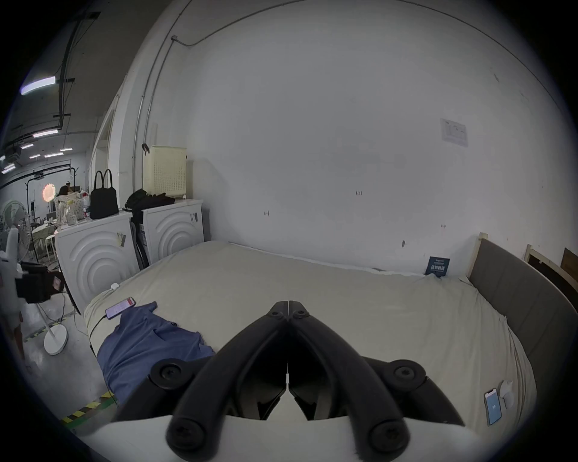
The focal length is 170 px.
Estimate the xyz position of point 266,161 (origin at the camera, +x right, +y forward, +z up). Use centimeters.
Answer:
(-16.8, 118.1, 50.9)

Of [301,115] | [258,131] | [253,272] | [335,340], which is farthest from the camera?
[258,131]

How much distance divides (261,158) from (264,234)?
0.577 m

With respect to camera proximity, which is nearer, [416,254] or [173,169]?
[416,254]

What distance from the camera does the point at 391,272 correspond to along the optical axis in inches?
35.89

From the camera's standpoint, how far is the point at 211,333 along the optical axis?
0.466 meters

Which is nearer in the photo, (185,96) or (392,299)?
(392,299)

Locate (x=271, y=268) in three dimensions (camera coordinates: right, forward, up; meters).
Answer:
(-0.101, 0.949, -0.208)

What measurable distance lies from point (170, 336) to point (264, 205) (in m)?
1.037

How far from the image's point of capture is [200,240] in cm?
138.7

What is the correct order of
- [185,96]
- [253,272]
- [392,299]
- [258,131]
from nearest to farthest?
[392,299] < [253,272] < [258,131] < [185,96]

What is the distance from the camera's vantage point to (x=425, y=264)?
2.978ft

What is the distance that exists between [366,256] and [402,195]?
0.461m

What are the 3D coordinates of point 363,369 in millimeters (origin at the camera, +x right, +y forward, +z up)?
(28, 46, -51)

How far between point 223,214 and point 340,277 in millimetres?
1103

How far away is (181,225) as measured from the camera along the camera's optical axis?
1.178 m

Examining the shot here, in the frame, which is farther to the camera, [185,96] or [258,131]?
[185,96]

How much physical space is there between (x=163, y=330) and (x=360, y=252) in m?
1.132

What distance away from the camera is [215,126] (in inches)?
50.40

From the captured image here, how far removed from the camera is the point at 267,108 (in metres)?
1.077

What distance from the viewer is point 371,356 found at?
1.283 ft

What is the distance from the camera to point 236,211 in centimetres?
137.7

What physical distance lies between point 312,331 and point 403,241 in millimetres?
1136
